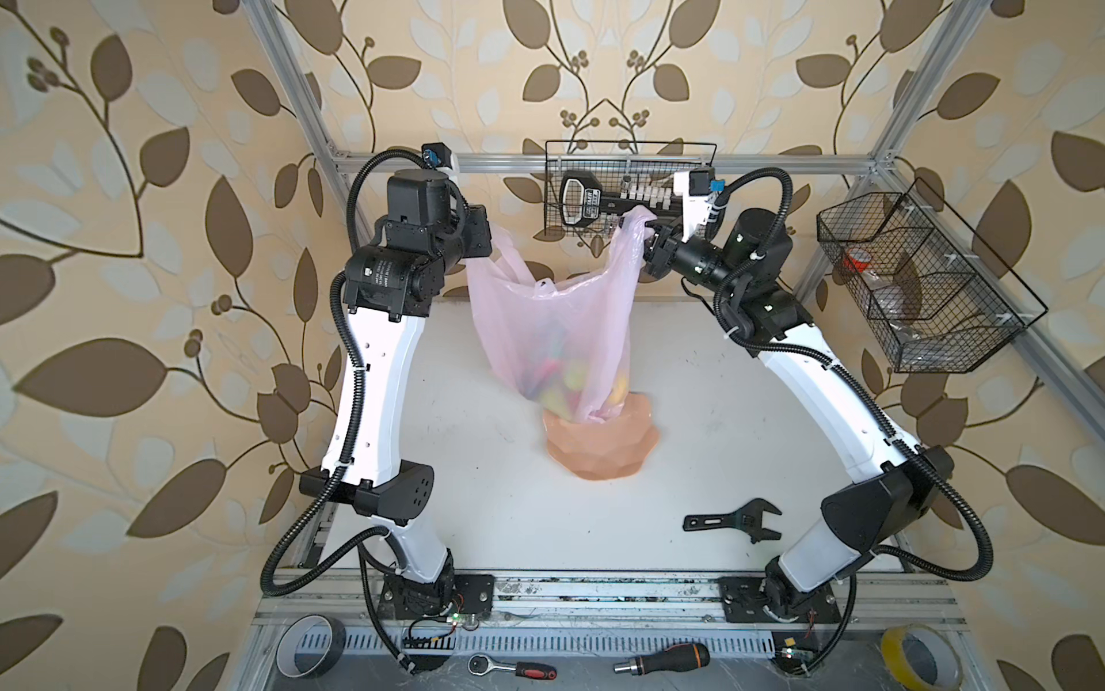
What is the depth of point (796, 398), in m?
0.517
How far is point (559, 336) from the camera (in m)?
0.766
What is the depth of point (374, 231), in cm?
45.9
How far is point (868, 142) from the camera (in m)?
0.907
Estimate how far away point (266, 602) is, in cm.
75.8
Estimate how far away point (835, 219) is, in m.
0.872
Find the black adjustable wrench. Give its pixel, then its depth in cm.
(749, 516), 83.4 cm
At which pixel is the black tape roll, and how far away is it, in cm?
(307, 646), 71.7 cm
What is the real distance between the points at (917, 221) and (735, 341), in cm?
56.1
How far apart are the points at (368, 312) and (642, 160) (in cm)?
70.6
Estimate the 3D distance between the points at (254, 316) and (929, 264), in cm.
120.3
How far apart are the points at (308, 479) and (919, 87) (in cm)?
117.4
